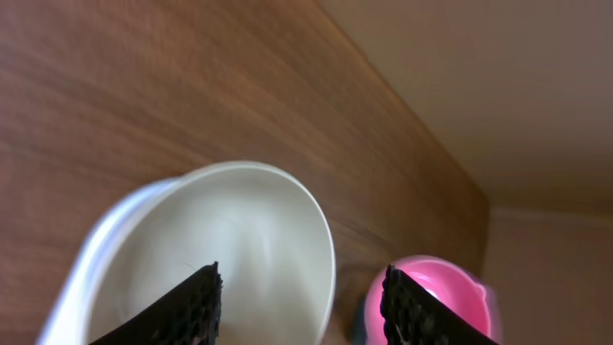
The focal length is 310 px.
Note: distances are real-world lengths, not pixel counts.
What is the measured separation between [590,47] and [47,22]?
0.489 meters

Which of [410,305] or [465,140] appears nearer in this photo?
[410,305]

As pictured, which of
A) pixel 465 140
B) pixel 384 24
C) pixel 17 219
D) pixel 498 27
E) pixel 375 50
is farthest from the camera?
pixel 465 140

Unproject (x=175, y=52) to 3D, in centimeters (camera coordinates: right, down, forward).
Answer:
(-11.1, -10.2, 26.1)

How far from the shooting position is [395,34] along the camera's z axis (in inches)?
15.32

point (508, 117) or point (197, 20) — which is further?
point (508, 117)

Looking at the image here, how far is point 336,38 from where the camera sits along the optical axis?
0.400 m

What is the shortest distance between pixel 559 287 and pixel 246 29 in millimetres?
855

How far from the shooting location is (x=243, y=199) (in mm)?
242

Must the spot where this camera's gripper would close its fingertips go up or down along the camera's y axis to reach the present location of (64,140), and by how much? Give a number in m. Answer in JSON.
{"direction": "up", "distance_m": 0.056}

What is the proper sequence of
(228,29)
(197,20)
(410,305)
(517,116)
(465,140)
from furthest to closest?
1. (465,140)
2. (517,116)
3. (228,29)
4. (197,20)
5. (410,305)

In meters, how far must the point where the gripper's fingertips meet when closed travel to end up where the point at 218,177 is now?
0.112

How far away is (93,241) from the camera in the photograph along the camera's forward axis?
20.5 cm

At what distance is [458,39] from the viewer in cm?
36.8

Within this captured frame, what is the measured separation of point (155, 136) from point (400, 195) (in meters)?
0.390

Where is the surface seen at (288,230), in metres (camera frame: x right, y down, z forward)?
(-0.015, 0.046, 0.254)

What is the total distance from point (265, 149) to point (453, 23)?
0.254 meters

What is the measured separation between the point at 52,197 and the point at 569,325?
0.927m

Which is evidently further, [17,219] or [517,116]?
[517,116]

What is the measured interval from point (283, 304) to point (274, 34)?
269mm

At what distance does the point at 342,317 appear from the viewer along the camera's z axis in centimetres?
41.5

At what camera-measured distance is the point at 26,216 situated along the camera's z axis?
0.647 ft

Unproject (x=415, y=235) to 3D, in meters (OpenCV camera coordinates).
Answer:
(0.191, 0.109, 0.551)

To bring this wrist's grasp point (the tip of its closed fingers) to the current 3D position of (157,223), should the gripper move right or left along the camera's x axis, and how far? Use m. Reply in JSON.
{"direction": "left", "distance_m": 0.102}

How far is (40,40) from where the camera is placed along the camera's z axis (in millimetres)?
201

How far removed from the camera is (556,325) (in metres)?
0.681

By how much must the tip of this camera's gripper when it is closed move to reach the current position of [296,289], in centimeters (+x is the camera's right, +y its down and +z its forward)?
(-0.8, 6.4, 16.5)
